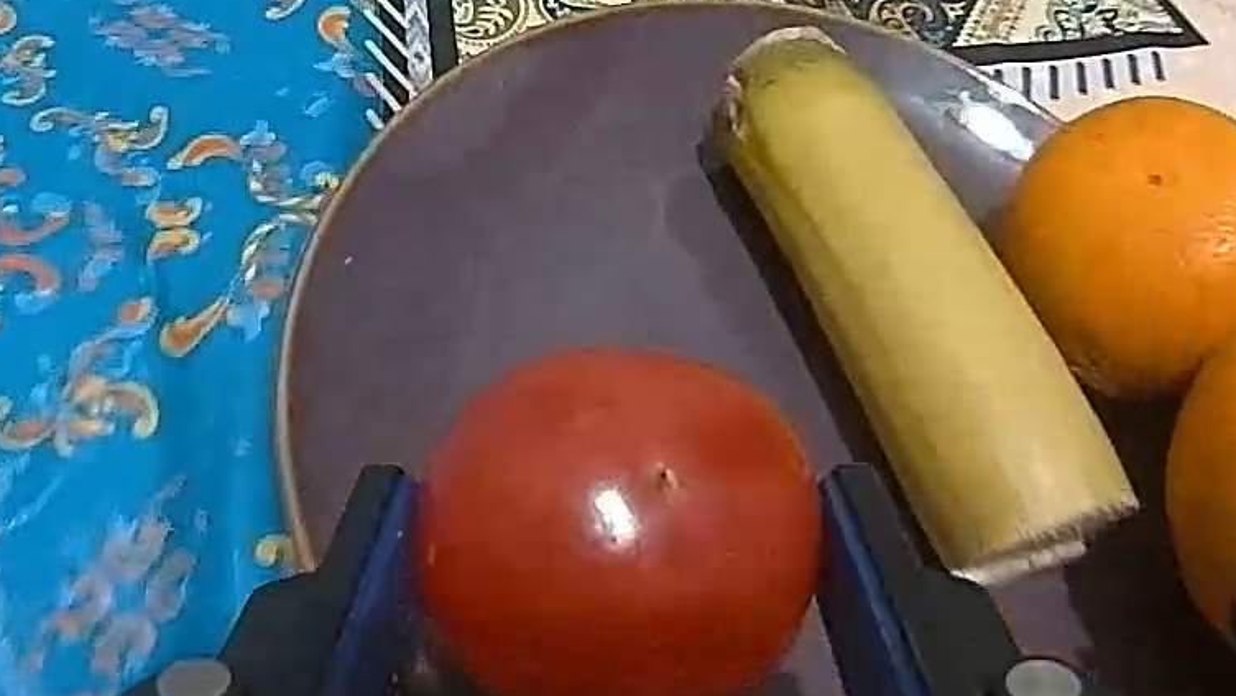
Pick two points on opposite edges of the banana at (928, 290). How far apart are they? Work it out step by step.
Real size ≈ 3.4 cm
Edges: (827, 346), (996, 254)
Size in the image = √((996 - 827)² + (346 - 254)²) = 192 px
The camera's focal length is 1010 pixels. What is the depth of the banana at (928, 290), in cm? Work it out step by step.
Depth = focal length × real size / size in the image = 1010 × 3.4 / 192 = 17.9 cm
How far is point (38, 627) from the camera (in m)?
0.13
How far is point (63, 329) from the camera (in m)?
0.16
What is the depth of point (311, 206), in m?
0.18
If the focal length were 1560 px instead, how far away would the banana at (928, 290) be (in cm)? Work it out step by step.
Depth = focal length × real size / size in the image = 1560 × 3.4 / 192 = 27.6 cm
